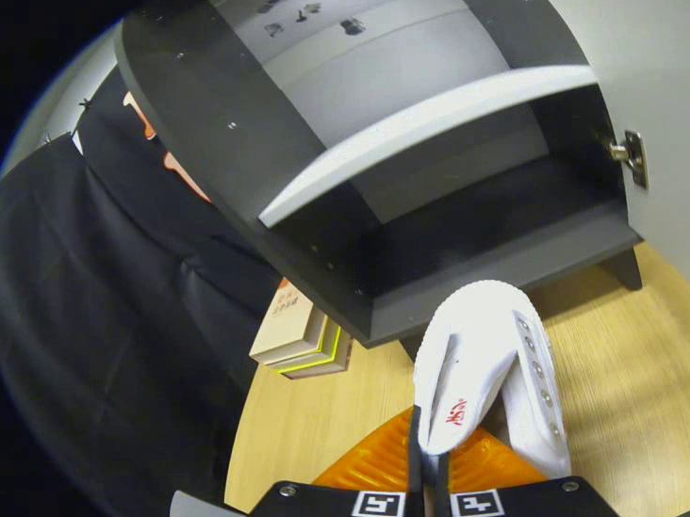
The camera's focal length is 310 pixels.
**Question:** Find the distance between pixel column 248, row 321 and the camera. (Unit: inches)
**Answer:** 39.5 in

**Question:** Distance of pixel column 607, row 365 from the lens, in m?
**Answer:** 0.242 m

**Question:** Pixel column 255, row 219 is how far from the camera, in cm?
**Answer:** 30.5 cm

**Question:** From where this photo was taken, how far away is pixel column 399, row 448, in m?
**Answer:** 0.091 m

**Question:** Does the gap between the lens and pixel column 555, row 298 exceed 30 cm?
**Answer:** yes

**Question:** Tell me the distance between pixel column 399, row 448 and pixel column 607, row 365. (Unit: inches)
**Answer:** 12.9 in

